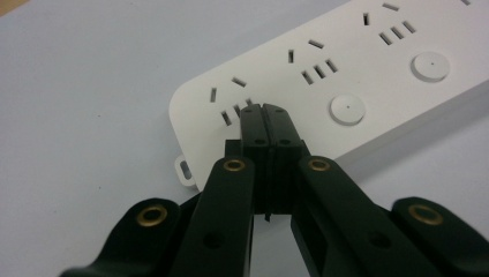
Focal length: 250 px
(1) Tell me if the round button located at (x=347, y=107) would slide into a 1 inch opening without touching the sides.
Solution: yes
